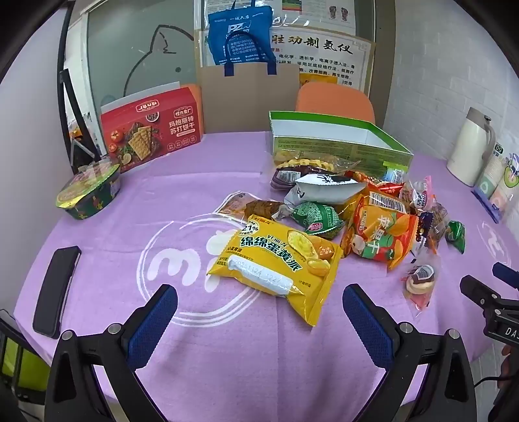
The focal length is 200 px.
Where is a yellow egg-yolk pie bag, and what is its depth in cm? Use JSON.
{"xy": [276, 260], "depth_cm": 16.9}
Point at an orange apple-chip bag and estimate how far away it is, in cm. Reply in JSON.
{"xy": [380, 234], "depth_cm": 19.2}
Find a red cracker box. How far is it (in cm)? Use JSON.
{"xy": [152, 130], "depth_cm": 36.2}
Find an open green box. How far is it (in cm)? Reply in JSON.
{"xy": [341, 146], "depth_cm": 29.1}
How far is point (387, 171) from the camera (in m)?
0.283
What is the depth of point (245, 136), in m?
0.476
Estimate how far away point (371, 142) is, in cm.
43.9
